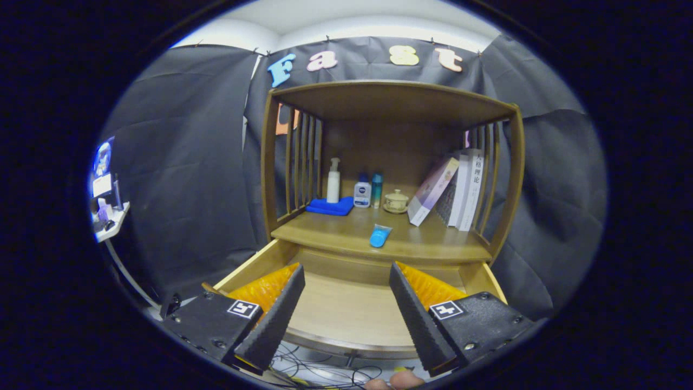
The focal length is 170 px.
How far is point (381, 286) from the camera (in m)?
0.366
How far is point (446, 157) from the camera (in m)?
0.476
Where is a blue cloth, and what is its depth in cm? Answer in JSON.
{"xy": [333, 209], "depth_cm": 54.7}
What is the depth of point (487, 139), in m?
0.347
